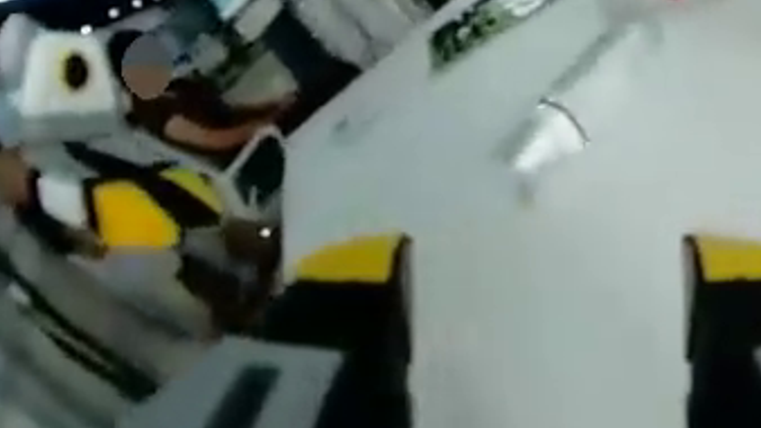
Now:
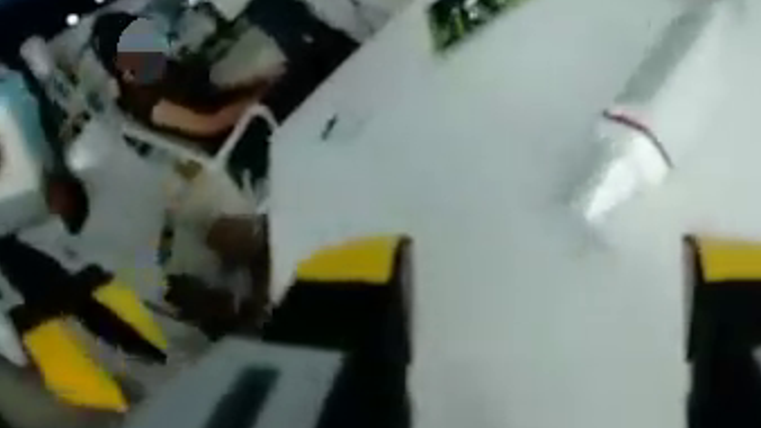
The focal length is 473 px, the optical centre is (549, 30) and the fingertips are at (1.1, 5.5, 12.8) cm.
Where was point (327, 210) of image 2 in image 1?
[336, 208]
